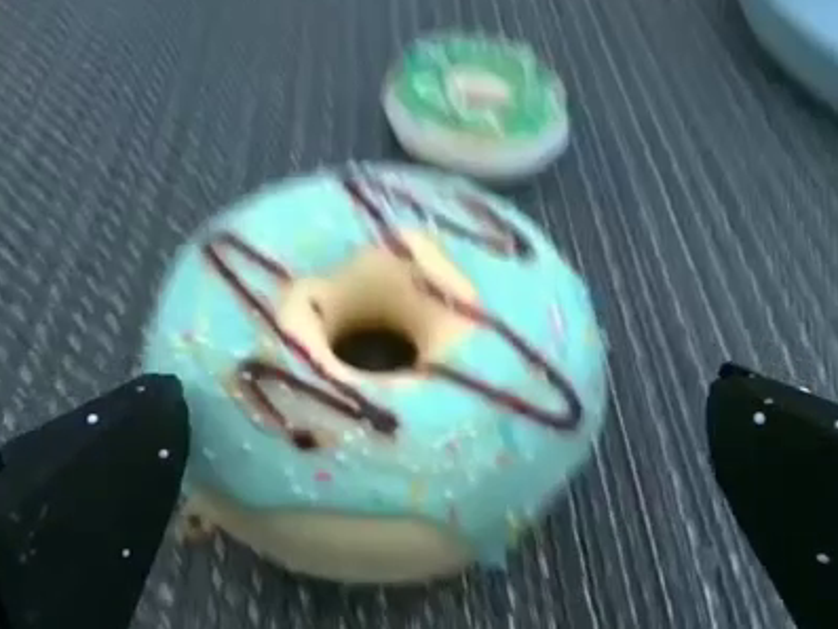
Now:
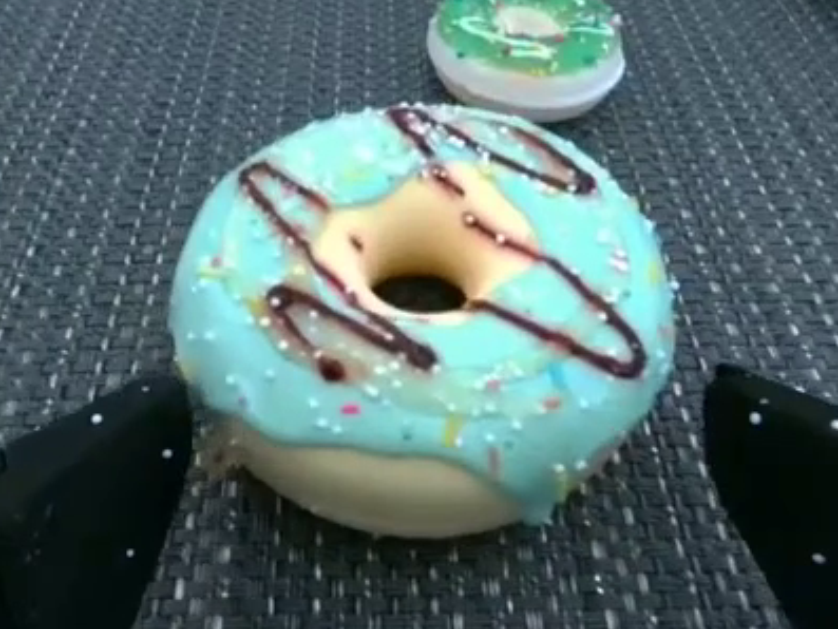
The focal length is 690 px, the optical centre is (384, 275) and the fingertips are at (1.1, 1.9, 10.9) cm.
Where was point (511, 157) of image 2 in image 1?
[458, 223]
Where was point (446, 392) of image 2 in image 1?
[409, 454]
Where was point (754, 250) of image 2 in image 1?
[675, 310]
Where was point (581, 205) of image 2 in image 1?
[522, 270]
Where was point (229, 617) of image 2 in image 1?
out of view
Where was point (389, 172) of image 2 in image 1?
[345, 239]
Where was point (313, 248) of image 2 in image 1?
[278, 318]
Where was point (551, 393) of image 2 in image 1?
[502, 450]
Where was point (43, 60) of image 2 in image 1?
[10, 95]
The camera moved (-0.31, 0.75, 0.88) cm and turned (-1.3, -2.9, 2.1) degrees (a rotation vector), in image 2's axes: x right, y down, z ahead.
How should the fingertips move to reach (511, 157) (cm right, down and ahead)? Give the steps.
Match in image 1: (458, 223)
Lens distortion: small
With the camera's turn undone = (458, 223) rotated by (1.3, 2.9, -2.1) degrees = (491, 203)
Shift in y = 203 - 157 = 46 px
Pixels from centre = 203 - 275 = -72 px
Depth = (focal length * move down - pixels from centre * move ahead) / shift = (690 * 0.75 - (-72) * 0.88) / 46 = (517.5 - (-63.36)) / 46 = 580.86 / 46 = 12.6 cm
Right of the camera = (x - centre x) * depth / focal length = (511 - 384) * 12.6 / 690 = 2.3 cm
Down from the camera = (y - centre y) * depth / focal length = (157 - 275) * 12.6 / 690 = -2.2 cm
From the fingertips = (right, down, depth) - fingertips = (2.3, -2.2, 12.6) - (1.1, 1.9, 10.9) = (1.2, -4.1, 1.7) cm
Between the fingers? no
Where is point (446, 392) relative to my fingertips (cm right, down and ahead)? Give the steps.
Match in image 1: (409, 454)
Lens distortion: small
With the camera's turn undone = (409, 454) rotated by (1.3, 2.9, -2.1) degrees = (450, 436)
Shift in y = 436 - 392 = 44 px
Pixels from centre = 436 - 275 = 161 px
Depth = (focal length * move down - pixels from centre * move ahead) / shift = (690 * 0.75 - 161 * 0.88) / 44 = (517.5 - 141.68) / 44 = 375.82 / 44 = 8.5 cm
Right of the camera = (x - centre x) * depth / focal length = (446 - 384) * 8.5 / 690 = 0.8 cm
Down from the camera = (y - centre y) * depth / focal length = (392 - 275) * 8.5 / 690 = 1.4 cm
From the fingertips = (right, down, depth) - fingertips = (0.8, 1.4, 8.5) - (1.1, 1.9, 10.9) = (-0.3, -0.5, -2.4) cm
Between the fingers? maybe
